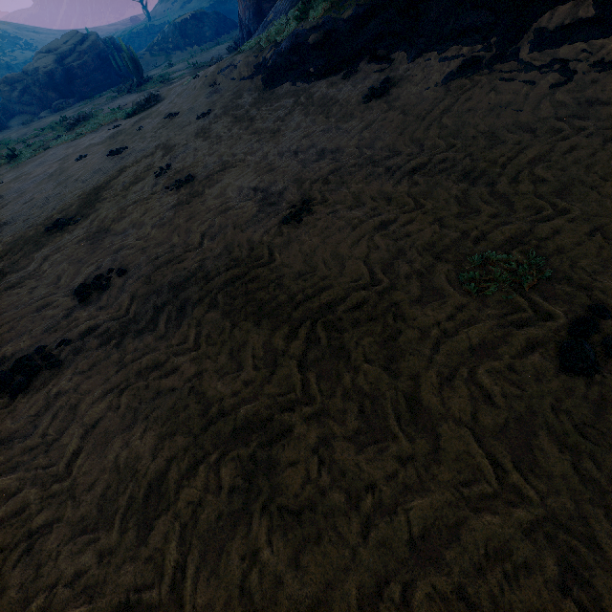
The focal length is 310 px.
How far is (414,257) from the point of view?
3.23 m

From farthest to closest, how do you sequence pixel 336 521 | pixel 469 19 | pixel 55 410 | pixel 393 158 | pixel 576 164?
pixel 469 19
pixel 393 158
pixel 576 164
pixel 55 410
pixel 336 521

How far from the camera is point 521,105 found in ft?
13.9

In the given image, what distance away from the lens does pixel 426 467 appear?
1.94 meters

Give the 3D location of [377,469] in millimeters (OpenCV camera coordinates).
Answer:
(462, 1058, 1986)

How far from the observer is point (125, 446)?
8.31 ft

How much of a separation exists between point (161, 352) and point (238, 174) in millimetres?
4345

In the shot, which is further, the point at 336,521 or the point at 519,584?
the point at 336,521

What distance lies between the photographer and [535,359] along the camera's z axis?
2.19 m

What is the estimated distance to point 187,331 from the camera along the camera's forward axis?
3.37 meters

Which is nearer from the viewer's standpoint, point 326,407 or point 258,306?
point 326,407

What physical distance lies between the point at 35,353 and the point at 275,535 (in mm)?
3715

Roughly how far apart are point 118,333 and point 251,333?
1.79 m

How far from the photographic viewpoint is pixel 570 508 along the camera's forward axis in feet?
5.36

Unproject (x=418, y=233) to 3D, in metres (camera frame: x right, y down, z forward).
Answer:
(1.28, -0.82, 3.48)

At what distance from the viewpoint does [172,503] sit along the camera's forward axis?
2.10 meters

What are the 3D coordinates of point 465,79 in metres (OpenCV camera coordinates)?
(2.61, -3.71, 5.02)

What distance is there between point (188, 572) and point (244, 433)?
85cm

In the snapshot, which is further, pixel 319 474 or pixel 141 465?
pixel 141 465

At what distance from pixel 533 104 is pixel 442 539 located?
5235 millimetres

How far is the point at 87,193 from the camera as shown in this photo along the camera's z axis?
807 centimetres

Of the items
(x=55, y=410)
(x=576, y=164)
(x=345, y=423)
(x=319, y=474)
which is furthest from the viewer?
(x=576, y=164)

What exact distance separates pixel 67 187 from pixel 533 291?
455 inches
